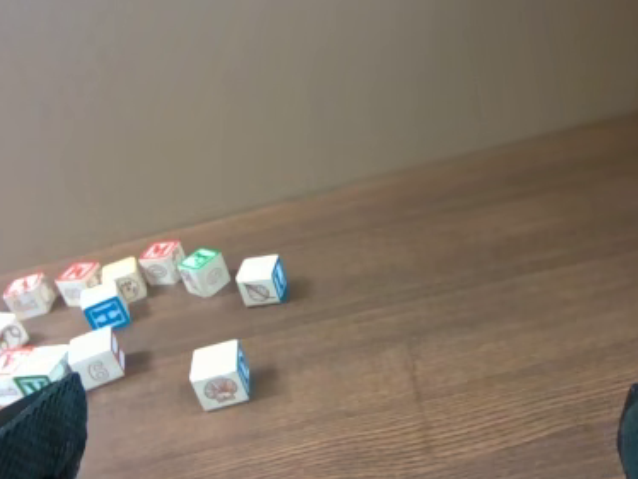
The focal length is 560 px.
How far would the fingers have to move in a straight line to touch the pale cream cube at (94, 358)?
0.360 m
What is the distance between the camera and the blue-lettered cube at (261, 275)?
0.444 m
How far should you strafe to line up with the blue-lettered cube at (261, 275)?
0.075 m left
